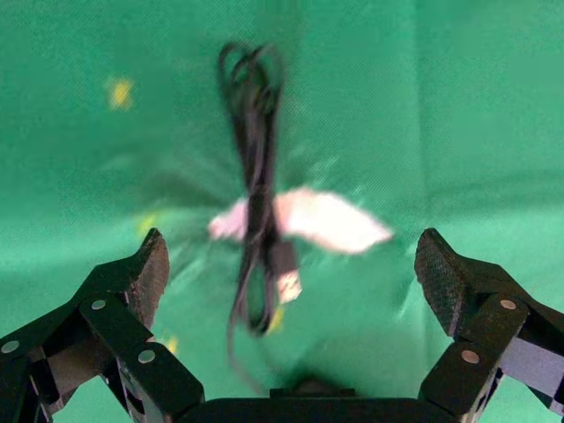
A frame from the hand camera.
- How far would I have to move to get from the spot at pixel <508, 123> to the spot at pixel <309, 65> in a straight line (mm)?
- Approximately 124 mm.
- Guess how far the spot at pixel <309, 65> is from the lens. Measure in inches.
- Approximately 8.1 in.
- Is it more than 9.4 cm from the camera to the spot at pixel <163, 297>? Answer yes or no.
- Yes.
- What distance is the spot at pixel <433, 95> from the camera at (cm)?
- Approximately 22.0 cm.
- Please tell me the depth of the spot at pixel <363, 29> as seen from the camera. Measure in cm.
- Approximately 20.9 cm.
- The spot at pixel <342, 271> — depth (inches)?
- Approximately 8.7 in.
